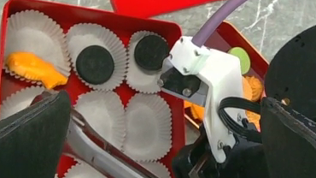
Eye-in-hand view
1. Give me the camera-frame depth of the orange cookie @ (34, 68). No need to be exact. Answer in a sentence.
The orange cookie @ (34, 68) sits 35 cm from the camera.
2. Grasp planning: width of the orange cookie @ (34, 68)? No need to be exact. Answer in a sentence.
The true width of the orange cookie @ (34, 68) is 2 cm.
